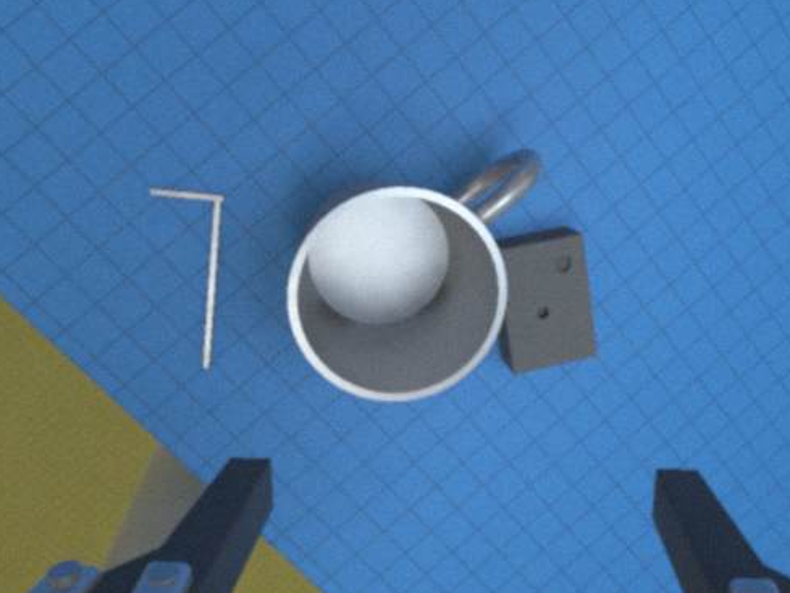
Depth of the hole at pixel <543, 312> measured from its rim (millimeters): 6 millimeters
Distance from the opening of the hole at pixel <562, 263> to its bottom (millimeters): 4 millimeters
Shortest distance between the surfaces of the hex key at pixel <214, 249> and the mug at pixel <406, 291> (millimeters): 37 millimeters
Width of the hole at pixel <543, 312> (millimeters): 6 millimeters
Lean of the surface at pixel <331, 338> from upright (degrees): 3 degrees
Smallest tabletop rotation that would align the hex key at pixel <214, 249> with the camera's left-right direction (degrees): 84 degrees
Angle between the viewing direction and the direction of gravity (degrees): 16 degrees
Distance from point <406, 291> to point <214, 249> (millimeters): 93 millimeters
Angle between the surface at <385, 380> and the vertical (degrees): 2 degrees
